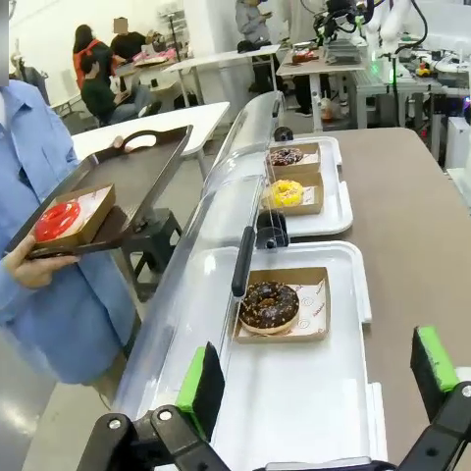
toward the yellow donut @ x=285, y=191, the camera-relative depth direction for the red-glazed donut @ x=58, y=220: farther
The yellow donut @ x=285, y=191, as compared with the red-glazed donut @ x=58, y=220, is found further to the right in the image.
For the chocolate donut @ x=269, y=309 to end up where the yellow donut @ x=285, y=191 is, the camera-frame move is 24 millimetres right, 205 millimetres up and 255 millimetres forward.
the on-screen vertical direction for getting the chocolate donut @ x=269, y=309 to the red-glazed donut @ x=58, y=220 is up
